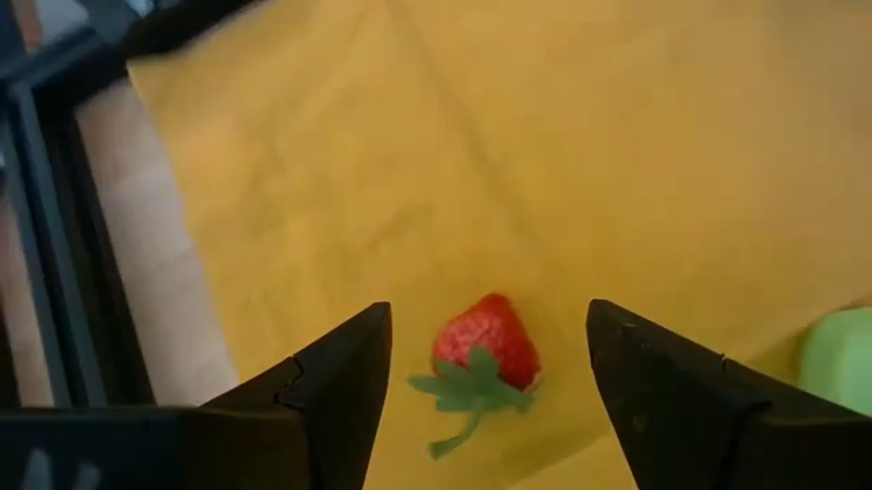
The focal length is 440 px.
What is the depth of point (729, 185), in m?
0.15
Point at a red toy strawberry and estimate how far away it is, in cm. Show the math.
Location: (485, 355)
Opposite edges: (430, 393), (530, 340)
Size in pixels = √((530 − 430)² + (393 − 340)²) = 113 px
True size ≈ 3.8 cm
Depth = focal length × true size ÷ size in pixels = 440 × 3.8 ÷ 113 = 14.8 cm
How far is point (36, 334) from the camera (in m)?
0.17
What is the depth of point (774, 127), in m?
0.15
